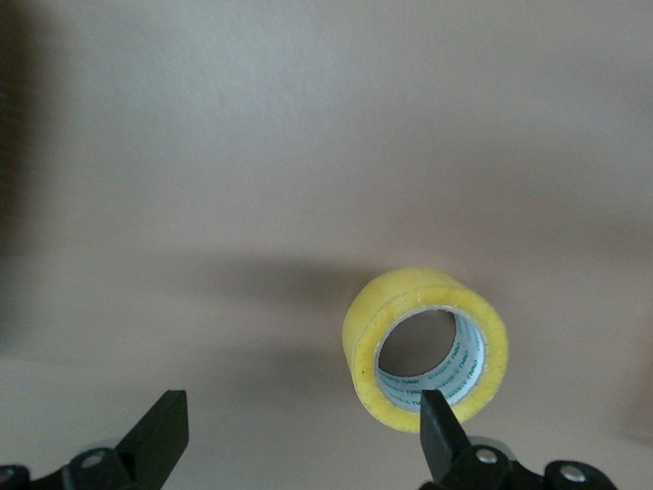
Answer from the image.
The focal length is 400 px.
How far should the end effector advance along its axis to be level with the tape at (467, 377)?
About 0.105 meters
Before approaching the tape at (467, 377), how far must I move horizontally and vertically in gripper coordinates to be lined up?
Right: 0.105 meters and down: 0.035 meters
